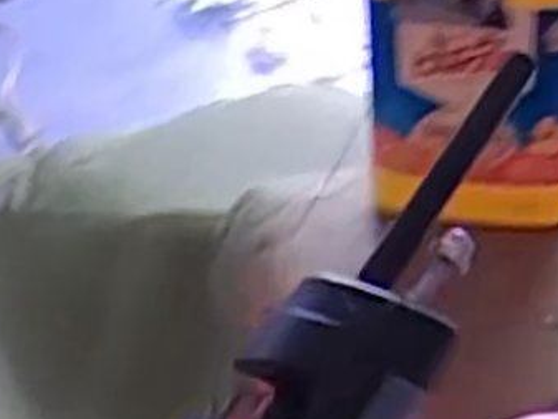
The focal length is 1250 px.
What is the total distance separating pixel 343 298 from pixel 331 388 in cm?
2.6

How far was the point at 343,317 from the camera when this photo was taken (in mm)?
364

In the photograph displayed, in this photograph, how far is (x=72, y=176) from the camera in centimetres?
153.6

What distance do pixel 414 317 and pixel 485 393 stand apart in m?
0.579

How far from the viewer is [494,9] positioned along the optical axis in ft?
2.481

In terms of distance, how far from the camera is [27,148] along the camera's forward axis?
1.921 metres

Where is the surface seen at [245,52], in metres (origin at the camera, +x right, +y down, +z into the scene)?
(-0.054, -0.264, 2.128)

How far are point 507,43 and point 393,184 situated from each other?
0.439 feet

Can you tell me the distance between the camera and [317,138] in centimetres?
168.7

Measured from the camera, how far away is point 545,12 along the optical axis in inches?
29.25

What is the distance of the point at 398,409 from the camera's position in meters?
0.360

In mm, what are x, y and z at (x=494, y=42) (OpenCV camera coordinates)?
(133, -104, 768)

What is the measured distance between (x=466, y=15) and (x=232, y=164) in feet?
2.982

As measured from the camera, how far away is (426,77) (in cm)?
79.2

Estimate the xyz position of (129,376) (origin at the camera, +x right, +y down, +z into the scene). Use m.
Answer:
(-0.138, 0.156, 1.193)

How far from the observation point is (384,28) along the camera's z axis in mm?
787
